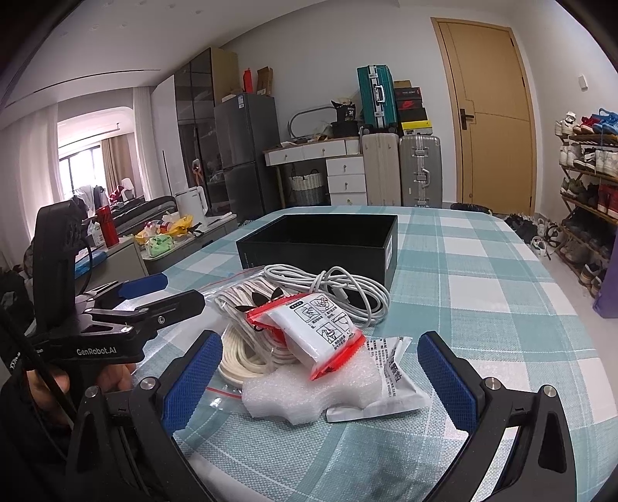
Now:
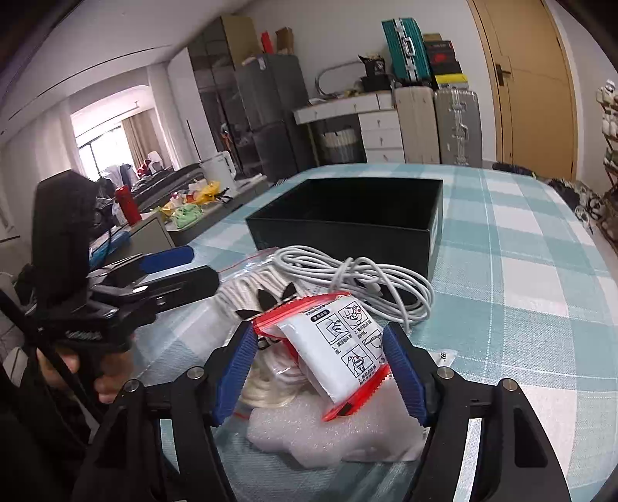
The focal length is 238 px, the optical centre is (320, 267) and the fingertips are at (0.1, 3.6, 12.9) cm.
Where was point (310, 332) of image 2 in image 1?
[292, 316]
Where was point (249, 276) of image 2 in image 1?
[244, 284]
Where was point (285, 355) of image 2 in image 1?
[272, 339]
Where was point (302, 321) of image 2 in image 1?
[285, 310]
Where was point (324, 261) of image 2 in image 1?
[302, 275]
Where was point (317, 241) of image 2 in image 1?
[296, 262]
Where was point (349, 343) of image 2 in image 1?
[321, 321]
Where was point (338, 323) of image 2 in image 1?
[311, 309]
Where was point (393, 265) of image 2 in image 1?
[357, 277]
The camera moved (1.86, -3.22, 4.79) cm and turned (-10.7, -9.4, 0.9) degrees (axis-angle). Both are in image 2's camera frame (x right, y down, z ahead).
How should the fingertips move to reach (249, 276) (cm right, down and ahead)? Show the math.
Match in image 1: (244, 284)
Lens distortion: small
With the camera's turn undone = (244, 284) rotated by (10.7, 9.4, -0.9) degrees = (285, 240)
Parallax in x = 285 - 249 = 36 px
Pixels from centre = 285 - 320 = -35 px
Depth = (focal length * move right - pixels from centre * move ahead) / parallax = (238 * 1.86 - (-35) * 4.79) / 36 = (442.68 - (-167.65)) / 36 = 610.33 / 36 = 17.0 cm
Right of the camera ≈ -5.3 cm
Down from the camera ≈ 0.7 cm
From the fingertips = (right, down, depth) - fingertips = (-5.3, 0.7, 17.0) - (0.1, 3.6, 12.9) = (-5.4, -2.9, 4.1) cm
Between the fingers? no
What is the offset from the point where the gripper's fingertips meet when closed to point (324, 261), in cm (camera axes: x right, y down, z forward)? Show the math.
Match in image 1: (302, 275)
Lens distortion: small
With the camera's turn undone = (302, 275) rotated by (10.7, 9.4, -0.9) degrees = (341, 230)
Parallax in y = 230 - 261 = -31 px
Pixels from centre = 230 - 267 = -37 px
Depth = (focal length * move down - pixels from centre * move ahead) / parallax = (238 * (-3.22) - (-37) * 4.79) / (-31) = (-766.36 - (-177.23)) / (-31) = -589.13 / (-31) = 19.0 cm
Right of the camera = (x - centre x) * depth / focal length = (324 - 320) * 19.0 / 238 = 0.3 cm
Down from the camera = (y - centre y) * depth / focal length = (261 - 267) * 19.0 / 238 = -0.5 cm
From the fingertips = (right, down, depth) - fingertips = (0.3, -0.5, 19.0) - (0.1, 3.6, 12.9) = (0.2, -4.1, 6.1) cm
Between the fingers? no
